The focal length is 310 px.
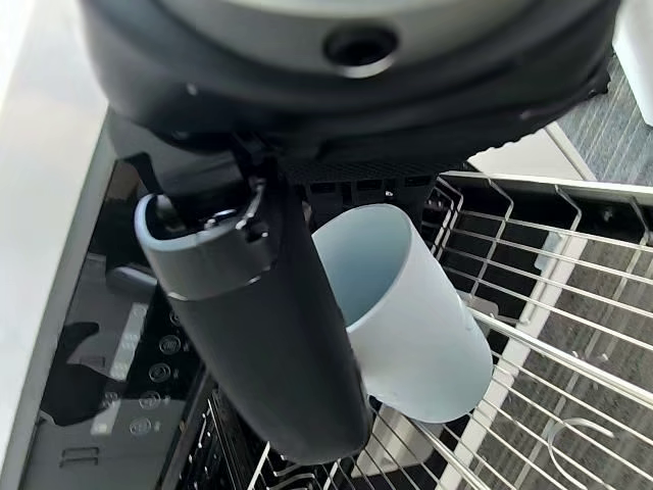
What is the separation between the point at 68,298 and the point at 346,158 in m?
0.214

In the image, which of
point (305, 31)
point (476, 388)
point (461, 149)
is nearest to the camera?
point (305, 31)

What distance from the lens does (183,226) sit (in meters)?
0.062

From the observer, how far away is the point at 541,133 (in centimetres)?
41.7

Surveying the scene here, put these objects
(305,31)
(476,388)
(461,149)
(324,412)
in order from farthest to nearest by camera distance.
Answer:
(476,388), (324,412), (461,149), (305,31)

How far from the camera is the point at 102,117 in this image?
0.559ft

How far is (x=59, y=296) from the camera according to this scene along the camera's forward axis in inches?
7.40

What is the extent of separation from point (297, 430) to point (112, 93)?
0.084m

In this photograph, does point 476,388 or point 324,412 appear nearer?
point 324,412

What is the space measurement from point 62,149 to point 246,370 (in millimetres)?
172

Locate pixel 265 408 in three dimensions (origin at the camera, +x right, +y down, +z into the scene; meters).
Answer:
(-0.015, 0.038, 0.078)

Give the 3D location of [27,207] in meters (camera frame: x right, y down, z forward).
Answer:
(-0.155, -0.026, 0.158)

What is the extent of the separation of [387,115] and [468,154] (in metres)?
0.025

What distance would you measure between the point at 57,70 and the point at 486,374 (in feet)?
0.824

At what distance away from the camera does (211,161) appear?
58 mm

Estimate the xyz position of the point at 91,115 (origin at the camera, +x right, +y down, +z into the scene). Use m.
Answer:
(-0.127, -0.077, 0.166)

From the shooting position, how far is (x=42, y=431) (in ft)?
0.674

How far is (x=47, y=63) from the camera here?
14.4 centimetres

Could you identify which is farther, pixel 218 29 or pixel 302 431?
pixel 302 431

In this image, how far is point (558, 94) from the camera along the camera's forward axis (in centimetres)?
4.8

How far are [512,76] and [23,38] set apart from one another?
7.95 inches

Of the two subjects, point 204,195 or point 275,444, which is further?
point 275,444

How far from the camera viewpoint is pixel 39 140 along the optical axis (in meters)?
0.153
